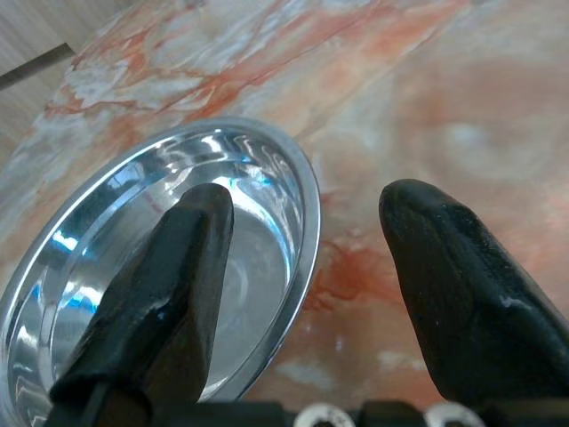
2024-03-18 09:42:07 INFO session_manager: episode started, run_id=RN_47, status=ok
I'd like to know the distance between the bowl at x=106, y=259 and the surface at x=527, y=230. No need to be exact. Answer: 19 centimeters.
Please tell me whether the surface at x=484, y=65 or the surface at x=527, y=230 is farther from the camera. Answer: The surface at x=484, y=65.
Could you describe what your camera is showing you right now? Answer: Two black gripper fingers reach into view from the bottom of the photo. The left one is in front of a shiny, round metal bowl, which rests on a surface with a marbled orange and white pattern. There is nothing between the fingertips.
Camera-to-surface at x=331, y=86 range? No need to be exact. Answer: 25 centimeters.
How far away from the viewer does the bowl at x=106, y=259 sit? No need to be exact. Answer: 18 centimeters.
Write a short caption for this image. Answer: Gripper fingers over a shiny metal bowl
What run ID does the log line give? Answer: The run ID in the log line is RN_47.
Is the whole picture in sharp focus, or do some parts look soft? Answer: Some parts look soft, especially the patterned surface on the right.
